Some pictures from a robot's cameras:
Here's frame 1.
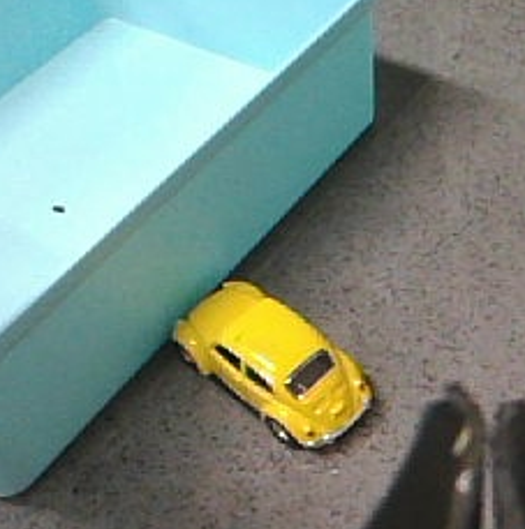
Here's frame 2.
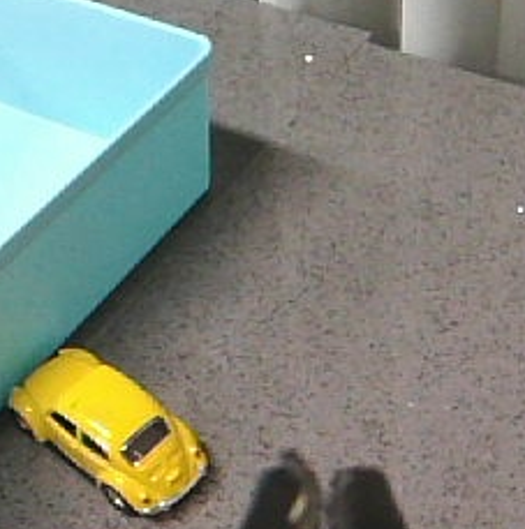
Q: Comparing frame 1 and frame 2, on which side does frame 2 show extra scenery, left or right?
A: Right
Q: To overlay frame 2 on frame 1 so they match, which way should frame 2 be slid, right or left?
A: Right
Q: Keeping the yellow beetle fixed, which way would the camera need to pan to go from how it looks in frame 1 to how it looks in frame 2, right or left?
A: Right
